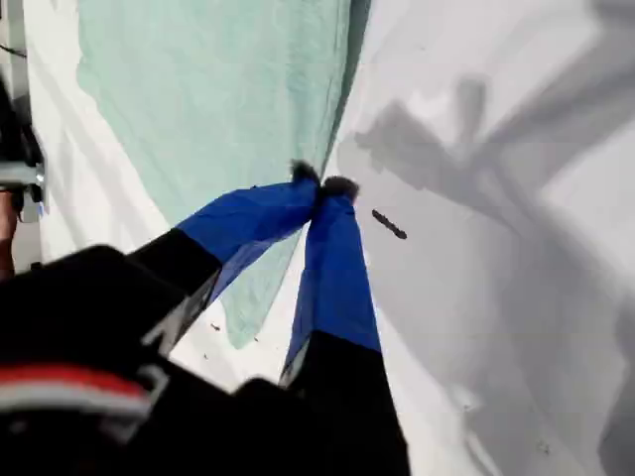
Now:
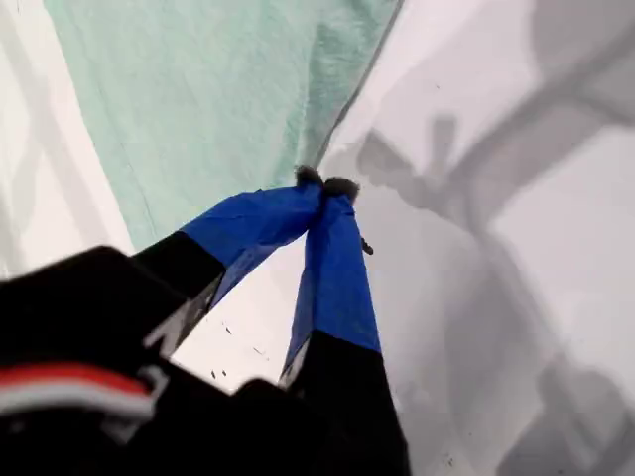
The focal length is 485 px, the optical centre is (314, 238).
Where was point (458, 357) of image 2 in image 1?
[521, 328]
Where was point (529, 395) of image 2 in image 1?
[609, 352]
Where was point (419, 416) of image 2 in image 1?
[499, 408]
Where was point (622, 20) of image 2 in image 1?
out of view
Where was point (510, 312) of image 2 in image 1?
[561, 262]
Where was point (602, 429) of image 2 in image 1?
out of view
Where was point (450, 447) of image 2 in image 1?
[542, 436]
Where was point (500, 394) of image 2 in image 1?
[577, 359]
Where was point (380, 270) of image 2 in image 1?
[419, 255]
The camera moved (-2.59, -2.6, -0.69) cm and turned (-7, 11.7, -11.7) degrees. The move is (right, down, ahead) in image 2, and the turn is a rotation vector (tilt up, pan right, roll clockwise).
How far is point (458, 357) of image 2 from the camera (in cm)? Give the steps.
Same point in image 1: (521, 328)
Lens distortion: small
Without the rotation = (521, 328) rotated by (7, -11.7, 11.7) degrees = (395, 292)
Shift in y = 292 - 357 = -65 px
Pixels from centre = 292 - 238 = 54 px
Depth = (focal length * move down - pixels from centre * move ahead) / shift = (485 * (-2.6) - 54 * (-0.69)) / (-65) = (-1261 - (-37.26)) / (-65) = -1223.74 / (-65) = 18.8 cm
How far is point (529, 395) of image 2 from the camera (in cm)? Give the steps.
Same point in image 1: (609, 352)
Lens distortion: small
Without the rotation = (609, 352) rotated by (7, -11.7, 11.7) degrees = (463, 325)
Shift in y = 325 - 395 = -70 px
Pixels from centre = 325 - 238 = 87 px
Depth = (focal length * move down - pixels from centre * move ahead) / shift = (485 * (-2.6) - 87 * (-0.69)) / (-70) = (-1261 - (-60.03)) / (-70) = -1200.97 / (-70) = 17.2 cm
